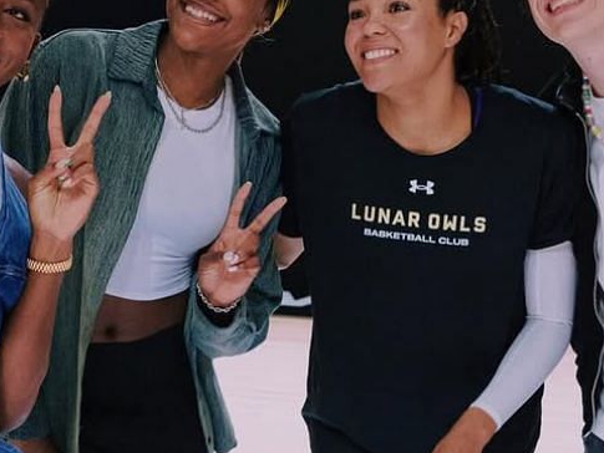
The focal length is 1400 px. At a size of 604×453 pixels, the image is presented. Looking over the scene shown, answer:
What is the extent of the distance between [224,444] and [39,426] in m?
0.37

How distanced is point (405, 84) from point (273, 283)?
0.56 m

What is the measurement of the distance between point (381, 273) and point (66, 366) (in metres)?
0.59

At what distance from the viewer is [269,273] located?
265cm

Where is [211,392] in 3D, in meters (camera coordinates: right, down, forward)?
(-0.17, 0.31, 2.58)

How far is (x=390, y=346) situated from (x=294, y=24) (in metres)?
6.82

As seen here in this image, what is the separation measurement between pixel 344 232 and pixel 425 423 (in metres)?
0.34

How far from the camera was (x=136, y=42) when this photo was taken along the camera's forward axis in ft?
8.36

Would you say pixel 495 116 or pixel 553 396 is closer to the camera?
pixel 495 116

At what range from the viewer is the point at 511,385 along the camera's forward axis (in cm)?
226

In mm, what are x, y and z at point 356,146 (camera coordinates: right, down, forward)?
(91, -134, 2342)

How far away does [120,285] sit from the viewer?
2.49 m

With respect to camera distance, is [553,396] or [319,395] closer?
[319,395]

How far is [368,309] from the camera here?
232 centimetres

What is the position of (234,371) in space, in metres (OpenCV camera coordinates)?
(-0.32, 0.69, 6.61)

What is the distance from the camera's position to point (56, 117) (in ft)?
6.90

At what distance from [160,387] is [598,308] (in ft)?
2.57

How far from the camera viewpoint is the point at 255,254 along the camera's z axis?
2.44 m

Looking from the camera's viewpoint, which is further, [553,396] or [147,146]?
[553,396]

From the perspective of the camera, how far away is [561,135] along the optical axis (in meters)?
2.28

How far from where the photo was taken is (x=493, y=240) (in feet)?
7.49
